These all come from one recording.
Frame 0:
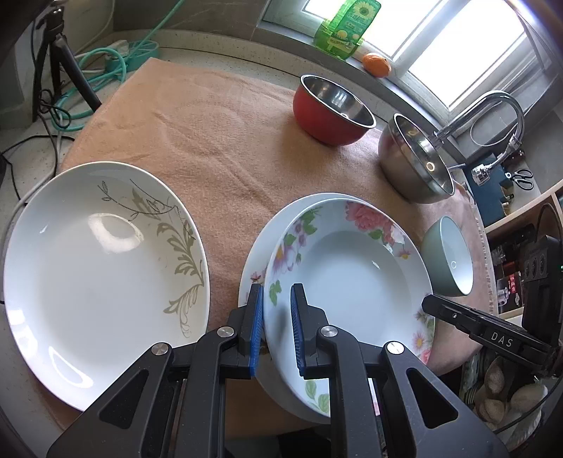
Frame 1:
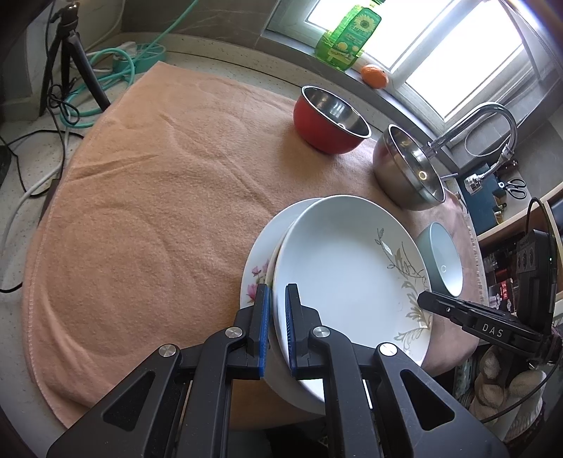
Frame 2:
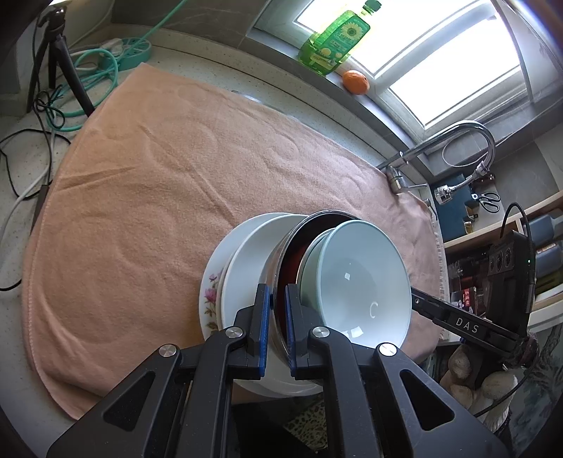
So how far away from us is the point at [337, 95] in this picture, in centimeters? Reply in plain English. From the look of it, the point at [337, 95] is 45.2 centimeters from the camera.
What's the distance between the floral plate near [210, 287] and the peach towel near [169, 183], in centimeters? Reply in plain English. The floral plate near [210, 287] and the peach towel near [169, 183] are 12.0 centimeters apart.
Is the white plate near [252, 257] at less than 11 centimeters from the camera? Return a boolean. false
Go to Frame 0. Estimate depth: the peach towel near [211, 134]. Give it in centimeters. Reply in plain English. The camera depth at the peach towel near [211, 134] is 19.9 centimeters.
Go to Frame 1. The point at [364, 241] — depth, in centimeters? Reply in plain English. The point at [364, 241] appears at a camera distance of 19.6 centimeters.
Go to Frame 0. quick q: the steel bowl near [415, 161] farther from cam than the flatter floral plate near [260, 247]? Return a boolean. true
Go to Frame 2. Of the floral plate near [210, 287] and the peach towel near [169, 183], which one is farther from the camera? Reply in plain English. When the peach towel near [169, 183] and the floral plate near [210, 287] are compared by camera distance, the farther is the peach towel.
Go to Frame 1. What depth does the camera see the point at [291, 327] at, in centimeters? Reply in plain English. From the lens, the point at [291, 327] is about 8.3 centimeters away.
